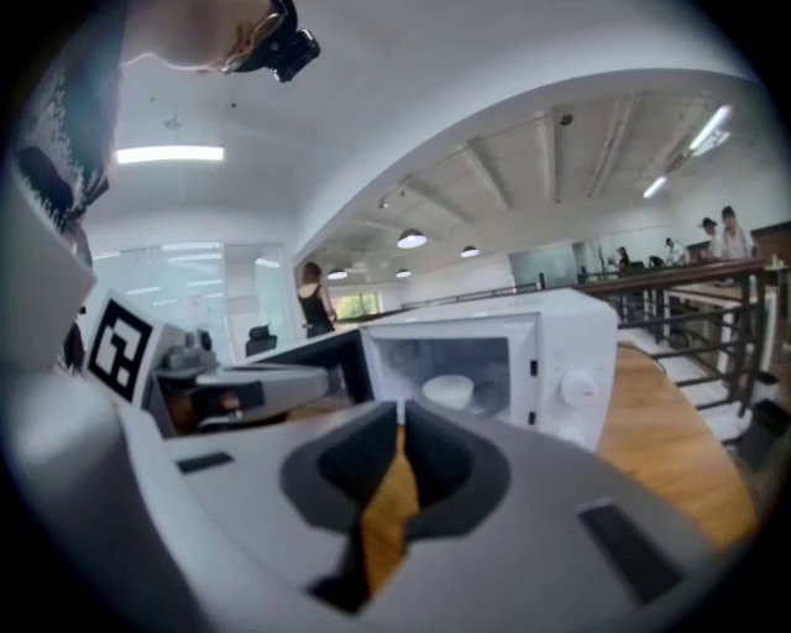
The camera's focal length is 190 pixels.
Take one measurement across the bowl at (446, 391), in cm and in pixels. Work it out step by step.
Real span ≈ 9.8 cm
Edges: (423, 385), (472, 395)
Span in the image = sqrt((472 - 423)^2 + (395 - 385)^2) = 50 px
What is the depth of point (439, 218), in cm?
460.6
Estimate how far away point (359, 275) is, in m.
5.506
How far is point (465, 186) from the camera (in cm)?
347.8
